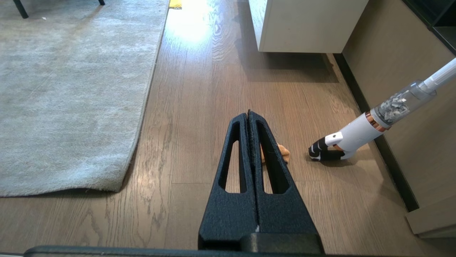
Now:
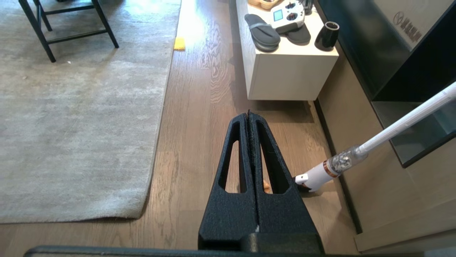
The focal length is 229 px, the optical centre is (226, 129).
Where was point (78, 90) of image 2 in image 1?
[52, 46]
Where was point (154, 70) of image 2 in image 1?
[146, 27]
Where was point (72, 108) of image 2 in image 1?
[43, 65]
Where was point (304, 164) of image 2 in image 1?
[331, 128]
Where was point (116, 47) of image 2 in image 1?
[101, 4]
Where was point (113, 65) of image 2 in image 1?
[96, 22]
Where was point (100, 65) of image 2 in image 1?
[82, 21]
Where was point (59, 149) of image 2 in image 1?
[22, 110]
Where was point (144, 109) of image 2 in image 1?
[131, 67]
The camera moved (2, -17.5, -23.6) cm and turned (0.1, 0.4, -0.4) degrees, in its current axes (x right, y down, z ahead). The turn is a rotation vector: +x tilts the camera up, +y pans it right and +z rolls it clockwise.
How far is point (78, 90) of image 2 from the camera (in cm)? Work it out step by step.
In image 1: (52, 46)
Lens distortion: small
Without the rotation = (52, 46) rotated by (-0.1, -0.4, 0.4) degrees = (50, 45)
Disparity in y = 45 - 90 = -45 px
Pixels from centre = 45 - 129 = -84 px
Depth = (focal length * move down - pixels from centre * move ahead) / disparity = (229 * (-17.5) - (-84) * (-23.6)) / (-45) = (-4007.5 - 1982.4) / (-45) = -5989.9 / (-45) = 133.1 cm
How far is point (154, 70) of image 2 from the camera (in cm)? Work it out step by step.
In image 1: (146, 27)
Lens distortion: small
Without the rotation = (146, 27) rotated by (-0.1, -0.4, 0.4) degrees = (145, 27)
Disparity in y = 27 - 70 = -43 px
Pixels from centre = 27 - 129 = -102 px
Depth = (focal length * move down - pixels from centre * move ahead) / disparity = (229 * (-17.5) - (-102) * (-23.6)) / (-43) = (-4007.5 - 2407.2) / (-43) = -6414.7 / (-43) = 149.2 cm
